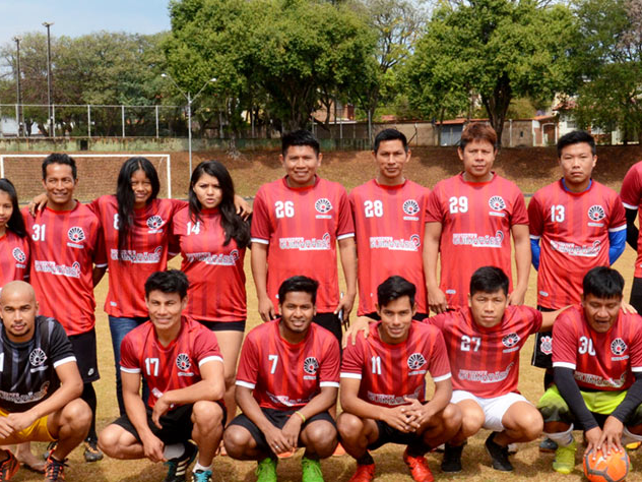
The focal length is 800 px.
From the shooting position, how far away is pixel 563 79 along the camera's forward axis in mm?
38706

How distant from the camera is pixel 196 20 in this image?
4351 centimetres

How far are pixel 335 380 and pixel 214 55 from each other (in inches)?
1511

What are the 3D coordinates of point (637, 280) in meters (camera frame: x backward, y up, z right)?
(-5.39, -0.27, 2.17)

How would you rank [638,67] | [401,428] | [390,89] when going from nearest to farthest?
[401,428] < [638,67] < [390,89]

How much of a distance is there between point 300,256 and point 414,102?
36.6m

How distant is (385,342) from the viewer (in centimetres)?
475

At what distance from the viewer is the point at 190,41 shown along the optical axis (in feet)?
141

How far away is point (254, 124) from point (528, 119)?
21.2m

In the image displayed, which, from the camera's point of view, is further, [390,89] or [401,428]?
[390,89]

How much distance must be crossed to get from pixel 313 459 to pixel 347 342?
2.34 feet

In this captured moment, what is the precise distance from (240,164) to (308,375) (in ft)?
130

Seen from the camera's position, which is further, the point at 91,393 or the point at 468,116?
the point at 468,116

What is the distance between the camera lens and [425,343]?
474 cm

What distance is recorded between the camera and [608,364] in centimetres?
485

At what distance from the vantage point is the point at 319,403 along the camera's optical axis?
15.4ft

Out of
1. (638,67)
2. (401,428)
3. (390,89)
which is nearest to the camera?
(401,428)

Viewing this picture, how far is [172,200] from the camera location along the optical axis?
5525 mm

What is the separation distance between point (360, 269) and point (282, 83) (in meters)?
38.3

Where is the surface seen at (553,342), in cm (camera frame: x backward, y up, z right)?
(-491, -63, 144)

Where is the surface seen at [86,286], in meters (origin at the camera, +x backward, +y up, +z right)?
(-5.34, -0.30, -1.55)

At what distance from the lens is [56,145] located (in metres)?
43.0

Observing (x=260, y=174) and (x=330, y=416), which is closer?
(x=330, y=416)
